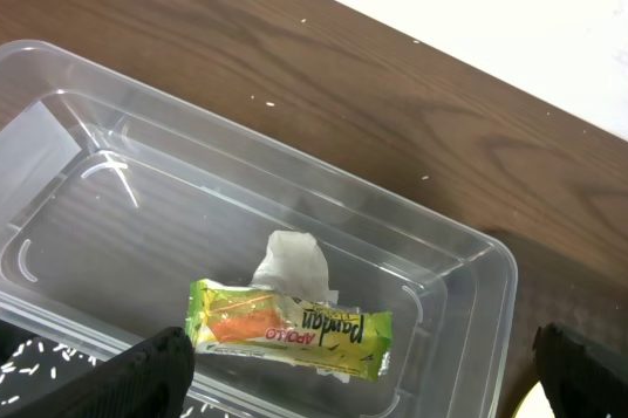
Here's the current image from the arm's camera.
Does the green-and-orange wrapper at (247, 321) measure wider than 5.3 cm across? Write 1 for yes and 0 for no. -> 0
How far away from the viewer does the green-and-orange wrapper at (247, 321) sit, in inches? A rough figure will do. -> It's 10 in away.
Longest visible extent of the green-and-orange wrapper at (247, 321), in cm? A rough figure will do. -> Roughly 13 cm at its longest.
